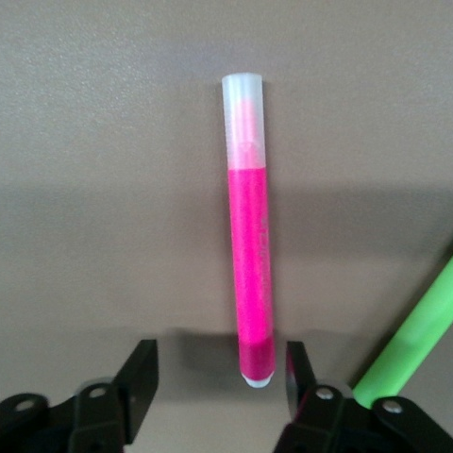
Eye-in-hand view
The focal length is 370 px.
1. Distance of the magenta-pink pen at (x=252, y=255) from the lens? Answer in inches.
5.8 in.
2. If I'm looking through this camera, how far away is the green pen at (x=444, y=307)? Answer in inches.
6.0 in.
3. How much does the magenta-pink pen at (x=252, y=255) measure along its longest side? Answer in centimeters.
13.0 cm.
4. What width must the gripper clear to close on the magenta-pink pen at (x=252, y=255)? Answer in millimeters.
15 mm.
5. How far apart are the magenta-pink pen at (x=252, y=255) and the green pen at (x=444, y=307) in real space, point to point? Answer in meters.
0.084 m.
